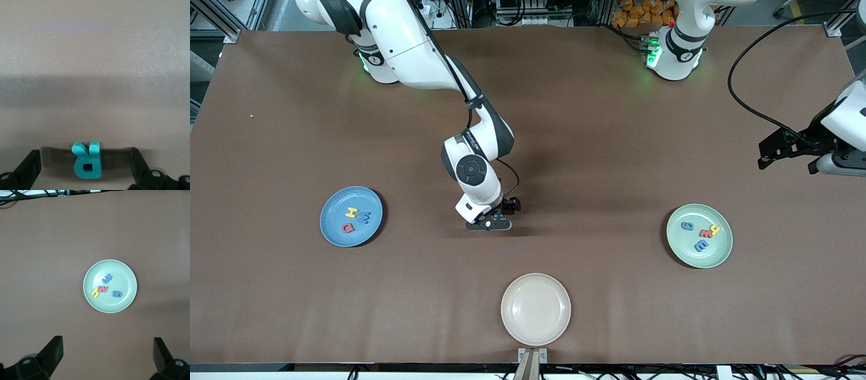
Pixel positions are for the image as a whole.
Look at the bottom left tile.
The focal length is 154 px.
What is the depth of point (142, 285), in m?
0.59
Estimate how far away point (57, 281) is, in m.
0.59
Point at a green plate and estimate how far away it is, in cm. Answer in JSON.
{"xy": [122, 274], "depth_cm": 58.5}
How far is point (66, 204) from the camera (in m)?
0.58
